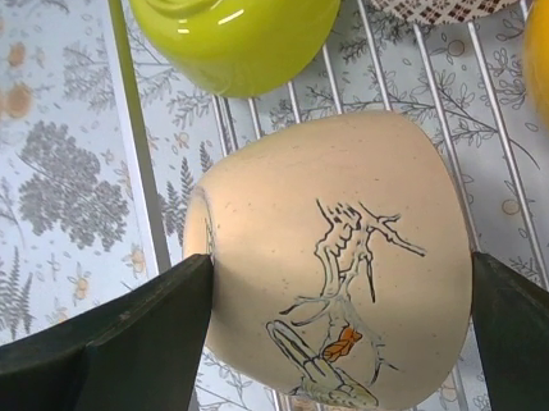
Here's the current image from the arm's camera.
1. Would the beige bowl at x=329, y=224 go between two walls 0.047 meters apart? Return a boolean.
False
